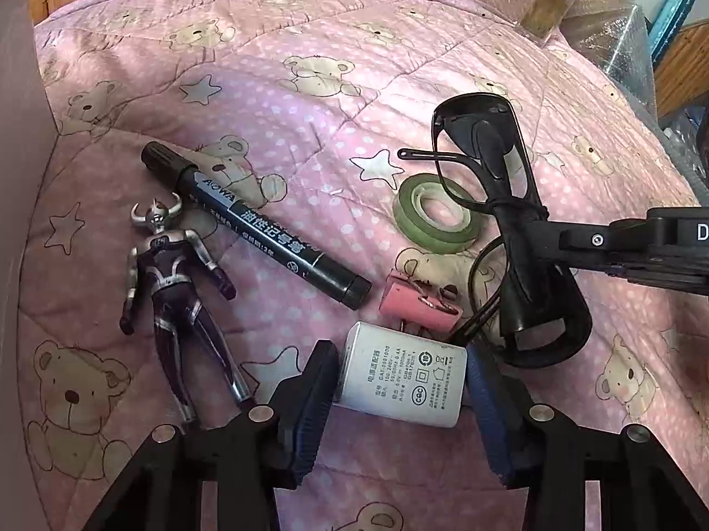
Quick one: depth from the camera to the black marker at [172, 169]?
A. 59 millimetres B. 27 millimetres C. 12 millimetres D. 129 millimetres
D

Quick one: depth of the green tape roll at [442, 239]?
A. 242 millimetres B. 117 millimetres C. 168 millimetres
C

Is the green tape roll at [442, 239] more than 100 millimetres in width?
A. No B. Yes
A

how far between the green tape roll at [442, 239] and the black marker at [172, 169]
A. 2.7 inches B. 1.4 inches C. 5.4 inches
C

